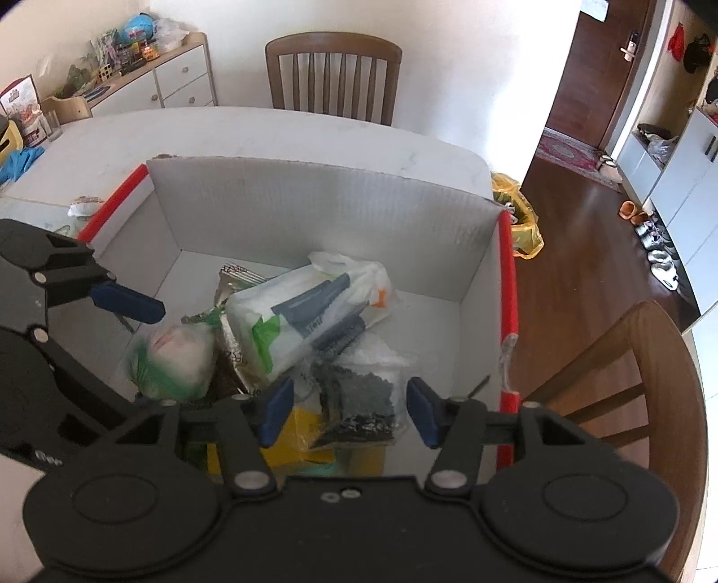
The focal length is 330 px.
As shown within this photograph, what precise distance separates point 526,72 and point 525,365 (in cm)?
102.2

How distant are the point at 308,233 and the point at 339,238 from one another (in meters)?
0.025

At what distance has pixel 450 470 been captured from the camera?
6.0 cm

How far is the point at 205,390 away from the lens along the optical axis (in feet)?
0.628

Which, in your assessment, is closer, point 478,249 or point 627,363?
point 478,249

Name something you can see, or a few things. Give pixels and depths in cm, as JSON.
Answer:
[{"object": "yellow bag", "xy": [521, 215], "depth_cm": 107.0}, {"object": "tissue pack", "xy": [308, 314], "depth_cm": 18.7}, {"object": "doll", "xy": [176, 353], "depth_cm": 18.0}]

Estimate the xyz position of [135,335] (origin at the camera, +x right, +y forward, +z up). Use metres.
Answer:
(-0.189, 0.248, -0.026)

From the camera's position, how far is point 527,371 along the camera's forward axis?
1.070 m

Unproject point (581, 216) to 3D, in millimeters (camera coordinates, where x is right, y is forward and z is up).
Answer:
(1370, 1587, 530)

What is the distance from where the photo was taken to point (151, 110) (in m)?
0.533

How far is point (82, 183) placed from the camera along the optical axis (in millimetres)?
397

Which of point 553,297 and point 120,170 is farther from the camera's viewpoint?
point 553,297

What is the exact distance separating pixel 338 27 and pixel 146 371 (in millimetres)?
1168

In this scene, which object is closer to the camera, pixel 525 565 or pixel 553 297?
pixel 525 565

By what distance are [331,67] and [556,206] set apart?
1455 millimetres

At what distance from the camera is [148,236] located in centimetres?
24.6

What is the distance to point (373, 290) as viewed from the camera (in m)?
0.213

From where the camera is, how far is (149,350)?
0.600 feet
